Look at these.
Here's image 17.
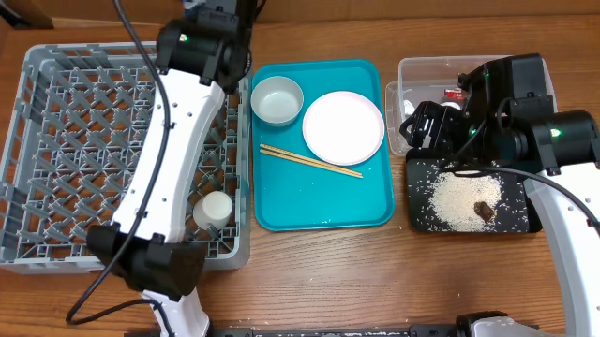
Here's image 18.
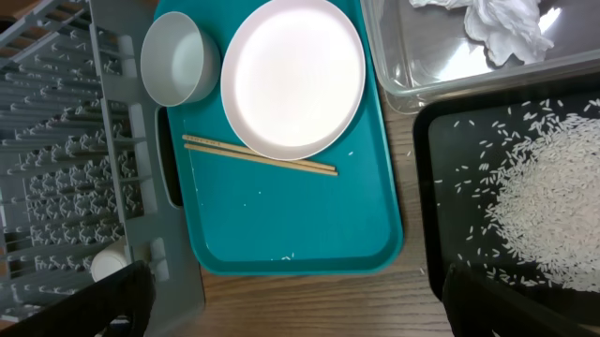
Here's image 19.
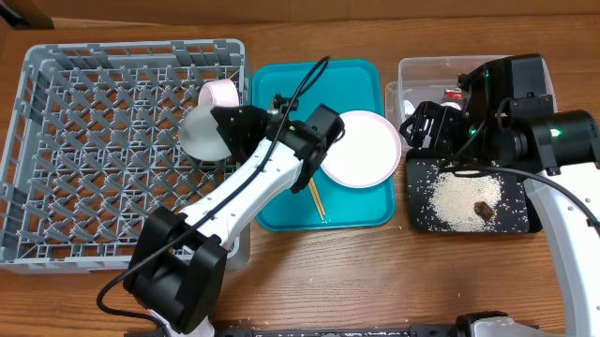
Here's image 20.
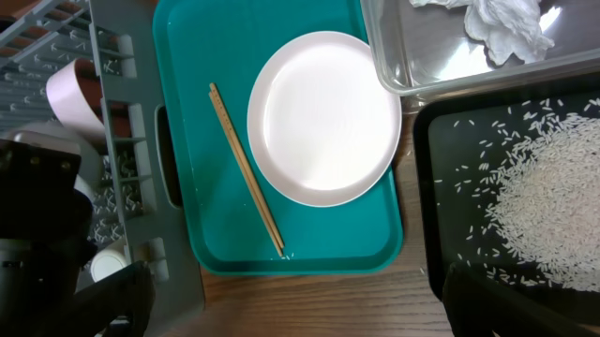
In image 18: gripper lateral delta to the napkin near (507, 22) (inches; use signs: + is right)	+6.2
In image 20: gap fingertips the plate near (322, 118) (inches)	10.7
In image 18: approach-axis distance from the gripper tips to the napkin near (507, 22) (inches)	7.2
